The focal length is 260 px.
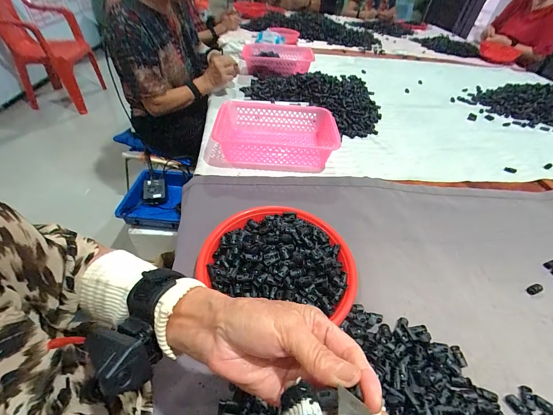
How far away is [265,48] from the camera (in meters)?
1.249

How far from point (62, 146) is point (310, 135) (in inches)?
63.67

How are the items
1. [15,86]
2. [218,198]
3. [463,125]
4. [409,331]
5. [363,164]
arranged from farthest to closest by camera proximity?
1. [15,86]
2. [463,125]
3. [363,164]
4. [218,198]
5. [409,331]

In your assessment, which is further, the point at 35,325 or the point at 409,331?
the point at 409,331

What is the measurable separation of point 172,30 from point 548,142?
1290 millimetres

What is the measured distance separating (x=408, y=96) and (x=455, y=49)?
3.412 feet

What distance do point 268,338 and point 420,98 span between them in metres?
1.219

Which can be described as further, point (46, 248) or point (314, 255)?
point (314, 255)

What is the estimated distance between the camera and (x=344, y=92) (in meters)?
0.928

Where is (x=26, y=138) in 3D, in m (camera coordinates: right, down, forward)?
(-1.495, -0.410, 1.568)

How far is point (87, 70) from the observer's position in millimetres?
1921

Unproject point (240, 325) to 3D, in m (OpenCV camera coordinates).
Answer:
(-0.025, 0.081, 0.179)

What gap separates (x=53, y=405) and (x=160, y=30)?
93.3cm

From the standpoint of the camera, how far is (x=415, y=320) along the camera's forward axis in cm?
41.2

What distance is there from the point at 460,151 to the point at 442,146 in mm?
55

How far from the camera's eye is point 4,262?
0.675 feet

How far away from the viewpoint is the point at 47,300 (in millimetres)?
232

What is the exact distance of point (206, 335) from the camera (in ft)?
0.642

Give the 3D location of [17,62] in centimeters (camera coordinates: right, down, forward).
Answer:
(-157.3, -88.1, 159.3)

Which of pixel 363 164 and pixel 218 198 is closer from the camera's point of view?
pixel 218 198

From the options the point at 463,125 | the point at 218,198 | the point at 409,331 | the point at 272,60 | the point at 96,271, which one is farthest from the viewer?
the point at 272,60

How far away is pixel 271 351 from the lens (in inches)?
6.73

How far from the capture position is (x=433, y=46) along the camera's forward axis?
1.672 meters
